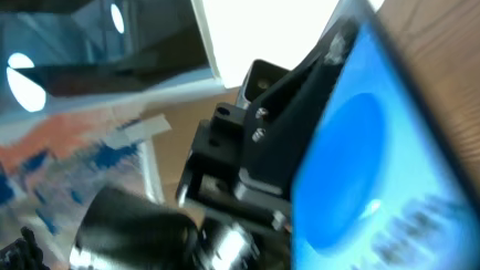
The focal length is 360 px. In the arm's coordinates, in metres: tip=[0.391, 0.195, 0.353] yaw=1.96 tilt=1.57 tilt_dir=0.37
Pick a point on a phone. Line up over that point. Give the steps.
Phone: at (393, 235)
Going straight down, the gripper lands at: (382, 228)
Error right in the image ≈ -0.002 m
Error up in the image ≈ 0.005 m
Image right, in the arm's axes = (cos(yaw), sin(yaw)) = (cos(1.96), sin(1.96)) = (-0.379, 0.925)
Image up, in the arm's axes = (-sin(yaw), cos(yaw)) = (-0.925, -0.379)
Move = error right * image right + error up * image up = -0.002 * (-0.379, 0.925) + 0.005 * (-0.925, -0.379) = (-0.004, -0.004) m
Goal = tip + move = (0.391, 0.195) + (-0.004, -0.004) = (0.387, 0.191) m
Distance to move = sqrt((-0.004)^2 + (-0.004)^2) = 0.006 m
Lined up before moving (within 0.02 m)? 0.006 < 0.02, so yes
